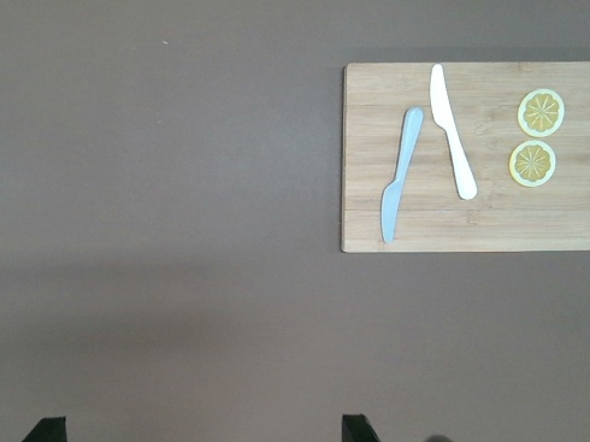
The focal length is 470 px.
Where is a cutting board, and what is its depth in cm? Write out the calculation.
Location: (512, 216)
Endpoints: (475, 63), (475, 251)
Apparent size = 251 − 63 = 188 px
Physical size ≈ 24.0 cm
Depth = focal length × physical size ÷ apparent size = 470 × 24.0 ÷ 188 = 60.0 cm
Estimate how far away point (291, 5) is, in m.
0.59
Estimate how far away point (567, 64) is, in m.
0.58
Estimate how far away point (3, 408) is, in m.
0.65
